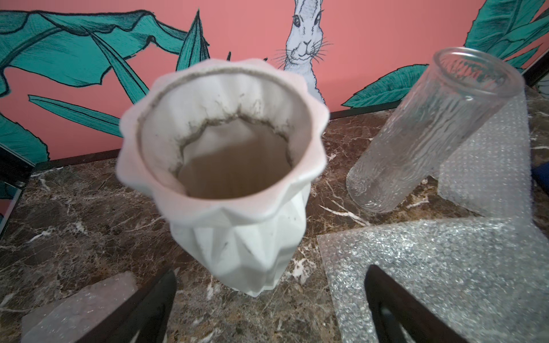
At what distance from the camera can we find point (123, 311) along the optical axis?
0.219 ft

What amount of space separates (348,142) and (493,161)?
0.25 m

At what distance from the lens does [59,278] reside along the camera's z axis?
25.1cm

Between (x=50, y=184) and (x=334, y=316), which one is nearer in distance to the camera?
(x=334, y=316)

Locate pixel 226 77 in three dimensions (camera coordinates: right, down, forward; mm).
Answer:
(-19, -36, 84)

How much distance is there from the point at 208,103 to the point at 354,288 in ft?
0.90

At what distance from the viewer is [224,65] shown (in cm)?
8.2

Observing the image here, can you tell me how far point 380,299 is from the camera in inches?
3.30

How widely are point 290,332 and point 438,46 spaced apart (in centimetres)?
55.0

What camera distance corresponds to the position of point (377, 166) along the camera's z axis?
0.25m

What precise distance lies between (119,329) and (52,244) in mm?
342

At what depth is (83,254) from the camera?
0.878 feet

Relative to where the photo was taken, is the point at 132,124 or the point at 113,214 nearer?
the point at 132,124

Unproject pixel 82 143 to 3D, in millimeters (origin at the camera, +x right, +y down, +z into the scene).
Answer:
(-344, -39, 353)

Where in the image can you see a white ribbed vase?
(237,237)

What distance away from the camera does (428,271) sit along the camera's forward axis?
0.851 ft

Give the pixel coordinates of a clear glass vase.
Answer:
(416,142)

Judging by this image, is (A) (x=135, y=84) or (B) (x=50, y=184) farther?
(B) (x=50, y=184)

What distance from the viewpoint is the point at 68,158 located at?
14.39 inches
